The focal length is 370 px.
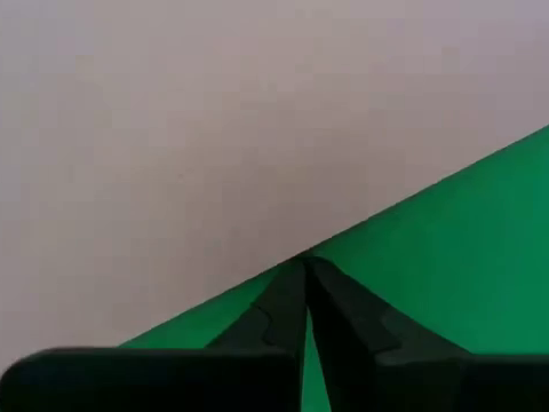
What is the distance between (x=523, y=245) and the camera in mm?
110

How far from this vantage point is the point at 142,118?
10.6 cm

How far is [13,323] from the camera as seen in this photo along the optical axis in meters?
0.106

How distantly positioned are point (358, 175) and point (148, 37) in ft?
0.239

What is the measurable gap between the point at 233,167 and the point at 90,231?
4.6 cm

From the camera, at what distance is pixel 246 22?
10.6 centimetres

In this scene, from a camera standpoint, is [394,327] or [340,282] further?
[340,282]

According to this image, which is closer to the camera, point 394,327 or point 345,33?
point 394,327

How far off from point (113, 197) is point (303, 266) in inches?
2.30

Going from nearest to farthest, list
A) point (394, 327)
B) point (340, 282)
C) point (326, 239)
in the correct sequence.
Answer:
point (394, 327), point (340, 282), point (326, 239)

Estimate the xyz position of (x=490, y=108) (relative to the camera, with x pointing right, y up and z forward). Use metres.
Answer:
(0.062, 0.028, 0.109)

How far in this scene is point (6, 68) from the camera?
0.105 meters

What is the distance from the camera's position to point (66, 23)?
10.5cm

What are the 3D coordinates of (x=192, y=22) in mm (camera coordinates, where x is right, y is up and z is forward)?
(-24, 53, 106)

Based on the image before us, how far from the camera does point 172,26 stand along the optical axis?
106 millimetres

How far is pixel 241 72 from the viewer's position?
0.350 feet

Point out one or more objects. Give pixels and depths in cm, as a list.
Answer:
- green sheet (488, 218): 11.0 cm

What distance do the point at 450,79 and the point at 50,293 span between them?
0.435 ft
